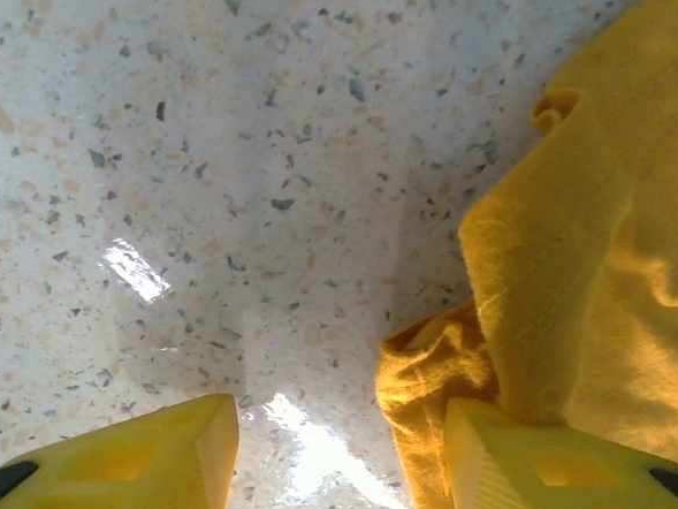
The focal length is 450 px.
Operator: Let me know the depth of point (478, 137). Roughly is fine.
Robot: 9 cm
Operator: Let me know the depth of point (443, 502). Roughly is fine.
Robot: 10 cm
Operator: Let me know the depth of point (53, 327). Roughly is fine.
Robot: 10 cm
